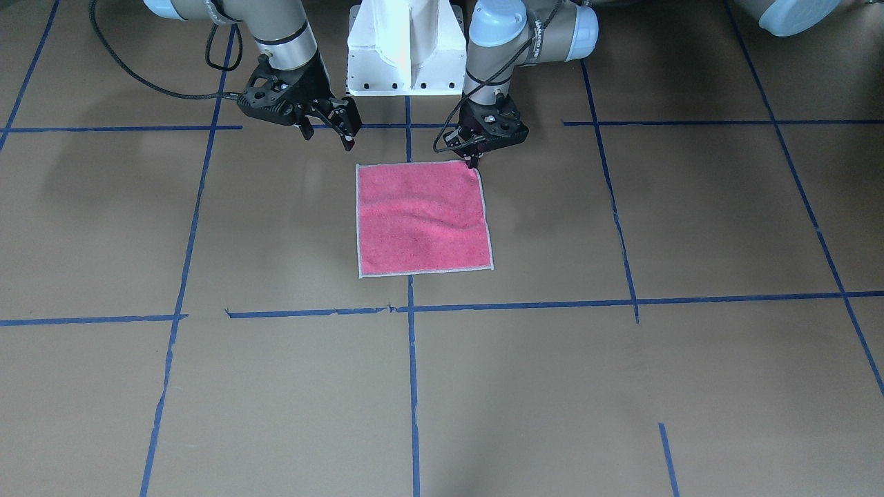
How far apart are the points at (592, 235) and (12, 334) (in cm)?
101.3
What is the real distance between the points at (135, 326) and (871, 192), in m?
1.431
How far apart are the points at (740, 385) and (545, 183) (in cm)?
49.4
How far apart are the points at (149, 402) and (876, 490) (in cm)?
115.3
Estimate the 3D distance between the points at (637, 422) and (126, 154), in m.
1.057
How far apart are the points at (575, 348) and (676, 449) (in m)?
0.214
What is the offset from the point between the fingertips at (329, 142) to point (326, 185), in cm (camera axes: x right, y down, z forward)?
-3.4, 5.7, 11.3
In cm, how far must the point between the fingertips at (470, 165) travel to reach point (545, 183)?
15.6
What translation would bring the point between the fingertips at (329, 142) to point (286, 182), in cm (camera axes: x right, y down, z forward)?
-11.0, 5.2, 11.1
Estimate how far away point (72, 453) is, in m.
0.722
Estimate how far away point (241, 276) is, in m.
0.844
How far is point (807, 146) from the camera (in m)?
1.019
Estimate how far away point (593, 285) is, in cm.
87.1
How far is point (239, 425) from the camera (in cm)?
74.9
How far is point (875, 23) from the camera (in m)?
1.191
